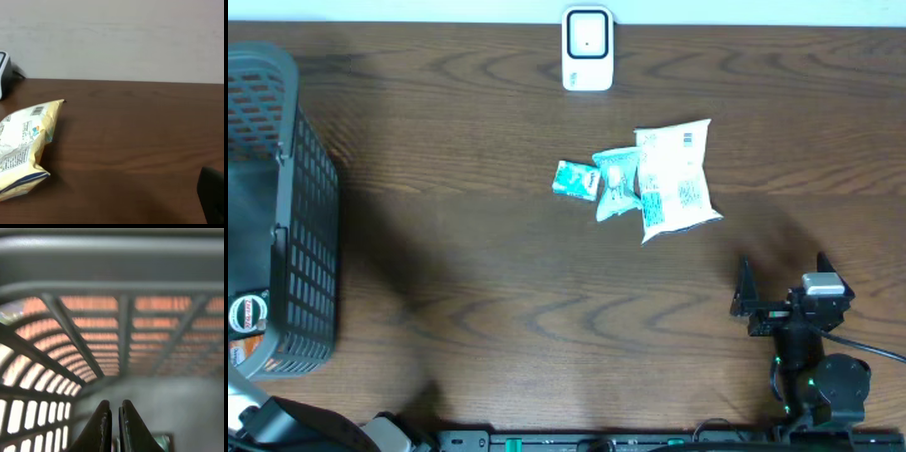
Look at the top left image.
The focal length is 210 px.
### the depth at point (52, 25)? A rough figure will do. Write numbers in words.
fifty-three centimetres

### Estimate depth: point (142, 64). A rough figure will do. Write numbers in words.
sixty centimetres

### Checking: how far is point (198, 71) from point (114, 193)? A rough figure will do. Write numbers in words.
forty-seven centimetres

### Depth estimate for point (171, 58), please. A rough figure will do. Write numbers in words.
sixty centimetres

